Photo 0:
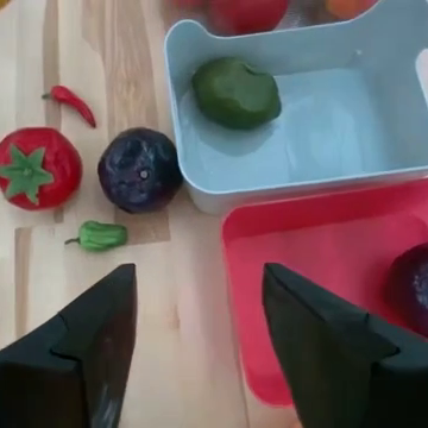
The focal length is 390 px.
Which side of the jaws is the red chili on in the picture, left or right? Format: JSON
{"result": "left"}
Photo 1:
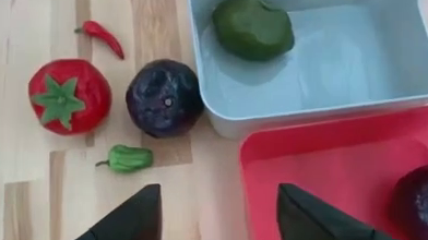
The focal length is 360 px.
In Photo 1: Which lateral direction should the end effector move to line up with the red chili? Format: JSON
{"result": "left"}
